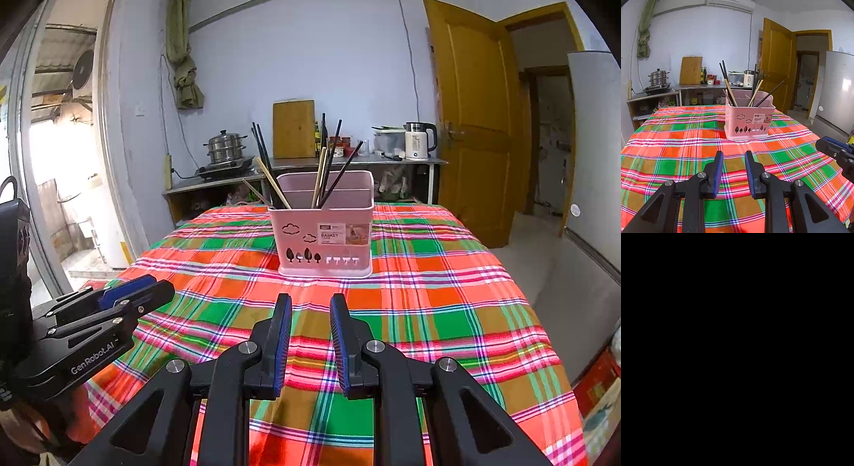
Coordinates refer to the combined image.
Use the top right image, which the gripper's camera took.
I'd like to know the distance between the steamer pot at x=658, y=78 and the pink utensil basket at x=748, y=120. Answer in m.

Somewhere around 1.351 m.

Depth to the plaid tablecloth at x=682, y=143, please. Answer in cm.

Its depth is about 28.5 cm.

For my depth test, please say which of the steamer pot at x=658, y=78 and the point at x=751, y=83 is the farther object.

The point at x=751, y=83 is more distant.

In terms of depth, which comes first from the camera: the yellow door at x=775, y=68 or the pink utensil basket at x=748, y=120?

It looks like the pink utensil basket is nearer.

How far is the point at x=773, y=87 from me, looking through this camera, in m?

Estimated at 1.766 m.

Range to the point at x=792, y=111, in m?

It's 3.160 m away.

